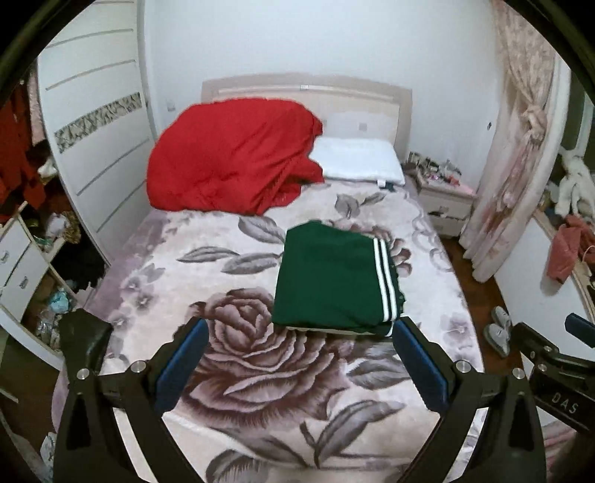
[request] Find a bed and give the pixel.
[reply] [230, 371]
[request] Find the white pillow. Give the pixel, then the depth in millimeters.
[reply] [360, 164], 1126 mm
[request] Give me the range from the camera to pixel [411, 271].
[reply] About 717 mm.
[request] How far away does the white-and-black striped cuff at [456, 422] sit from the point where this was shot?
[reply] I can't spot any white-and-black striped cuff.
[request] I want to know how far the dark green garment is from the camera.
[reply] Close to 544 mm.
